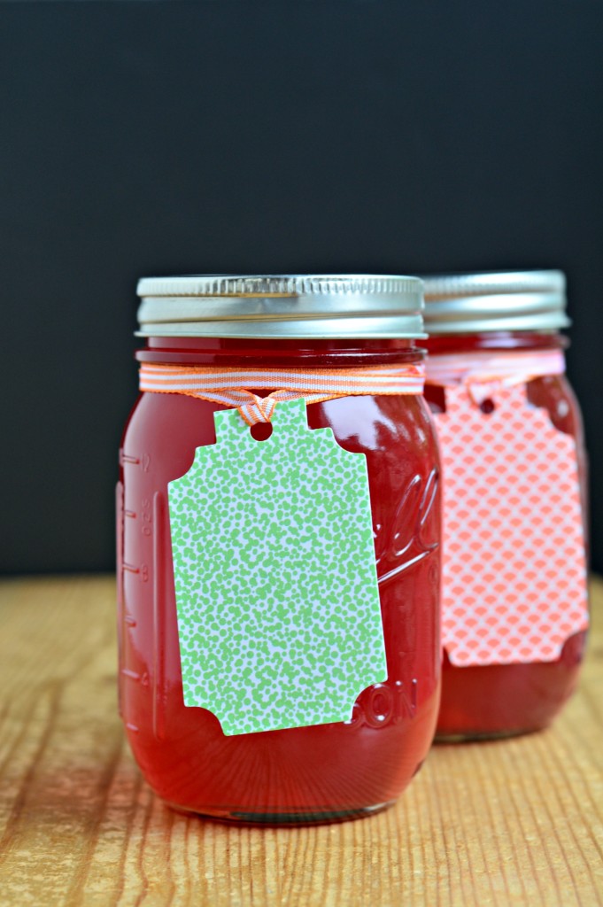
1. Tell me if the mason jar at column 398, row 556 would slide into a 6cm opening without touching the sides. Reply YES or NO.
NO
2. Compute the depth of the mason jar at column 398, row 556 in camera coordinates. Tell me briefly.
Around 45.7cm.
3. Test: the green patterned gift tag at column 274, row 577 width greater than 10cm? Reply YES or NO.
NO
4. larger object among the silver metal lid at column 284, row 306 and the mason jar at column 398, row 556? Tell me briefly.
The mason jar is the bigger object.
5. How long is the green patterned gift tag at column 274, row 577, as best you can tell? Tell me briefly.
It measures roughly 7.8cm.
